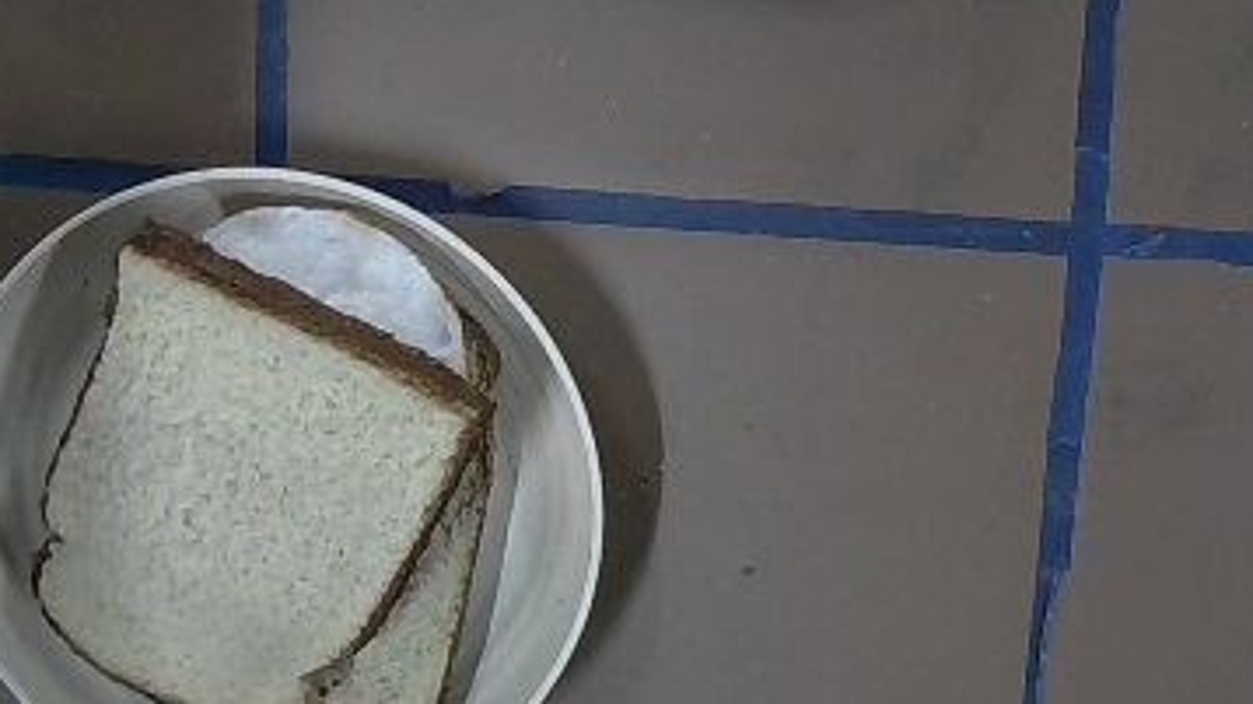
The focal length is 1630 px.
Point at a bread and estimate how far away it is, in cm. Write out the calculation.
Position in the image: (260, 457)
Edges: (74, 417), (405, 583)
Apparent span = √((405 − 74)² + (583 − 417)²) = 370 px
Actual span ≈ 10.5 cm
Depth = focal length × actual span ÷ apparent span = 1630 × 10.5 ÷ 370 = 46.3 cm
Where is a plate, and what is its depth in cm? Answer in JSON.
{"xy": [36, 334], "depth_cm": 48.7}
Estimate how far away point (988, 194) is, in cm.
48.1
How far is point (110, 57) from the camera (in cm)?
48.8
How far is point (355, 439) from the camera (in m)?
0.454
